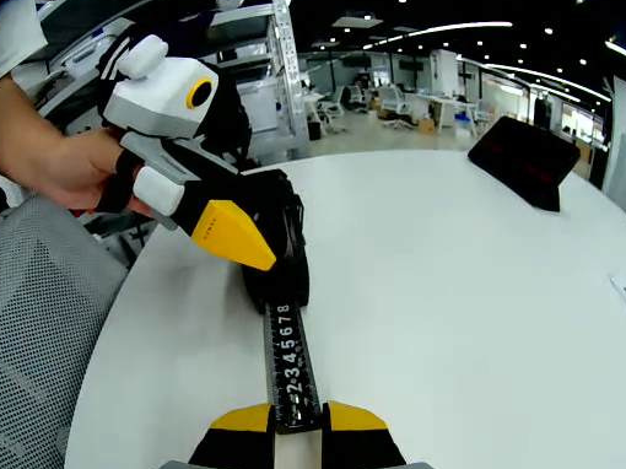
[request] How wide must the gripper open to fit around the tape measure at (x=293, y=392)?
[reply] 0.022 metres
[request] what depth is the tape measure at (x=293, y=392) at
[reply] 0.117 metres
